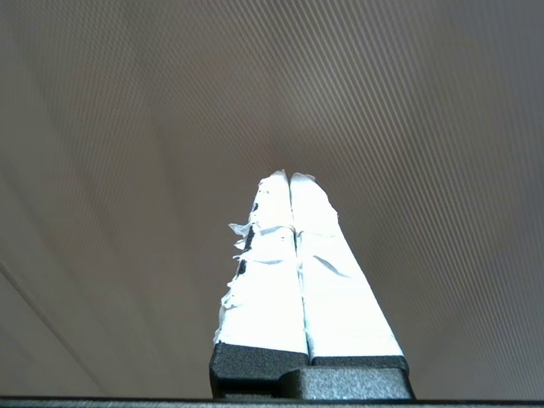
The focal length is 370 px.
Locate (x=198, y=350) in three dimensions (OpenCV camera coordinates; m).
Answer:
(-0.067, 0.133, 0.327)

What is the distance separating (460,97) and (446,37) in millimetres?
27

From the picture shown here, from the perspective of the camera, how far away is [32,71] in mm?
159

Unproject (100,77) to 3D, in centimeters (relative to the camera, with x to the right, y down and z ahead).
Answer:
(-7.6, -5.6, 16.0)

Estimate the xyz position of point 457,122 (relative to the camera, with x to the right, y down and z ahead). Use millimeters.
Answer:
(81, -36, 164)

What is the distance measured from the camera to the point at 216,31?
0.144 meters

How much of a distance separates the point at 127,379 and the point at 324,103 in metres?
0.366

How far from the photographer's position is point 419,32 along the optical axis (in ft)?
0.460

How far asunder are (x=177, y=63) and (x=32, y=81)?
0.232 feet

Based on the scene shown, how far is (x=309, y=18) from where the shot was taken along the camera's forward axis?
0.139 metres

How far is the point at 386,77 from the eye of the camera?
6.00 inches

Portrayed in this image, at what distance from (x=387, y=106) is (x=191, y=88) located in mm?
86

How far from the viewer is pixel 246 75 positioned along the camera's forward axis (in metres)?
0.155

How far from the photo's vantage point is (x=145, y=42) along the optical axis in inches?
5.84

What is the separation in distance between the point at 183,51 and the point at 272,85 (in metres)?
0.040

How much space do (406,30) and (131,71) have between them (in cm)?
11.3

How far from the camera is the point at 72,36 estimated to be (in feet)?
0.486

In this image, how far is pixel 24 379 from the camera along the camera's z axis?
405 mm
